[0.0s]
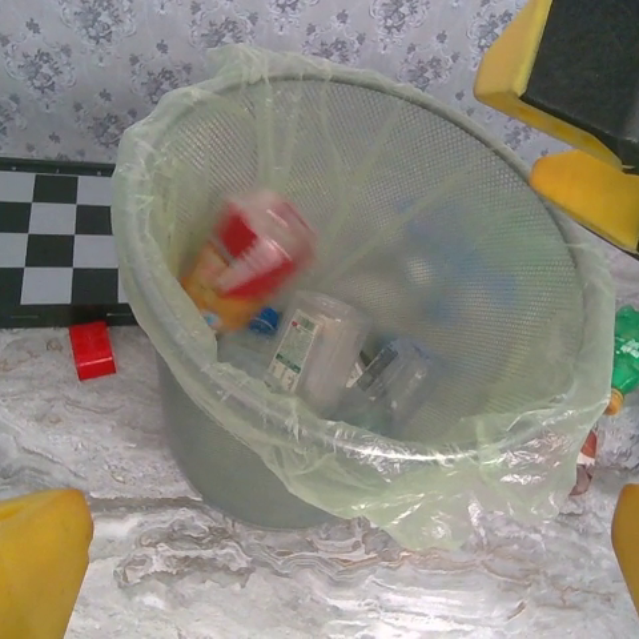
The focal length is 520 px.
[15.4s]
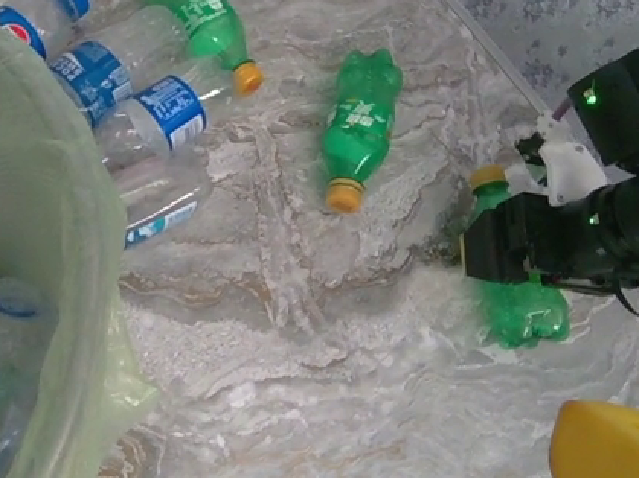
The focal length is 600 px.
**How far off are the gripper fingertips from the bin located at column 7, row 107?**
approx. 17.2 centimeters

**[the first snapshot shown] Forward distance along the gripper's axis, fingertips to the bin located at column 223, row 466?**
approx. 27.0 centimeters

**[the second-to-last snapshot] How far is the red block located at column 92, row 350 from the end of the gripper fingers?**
approx. 44.2 centimeters

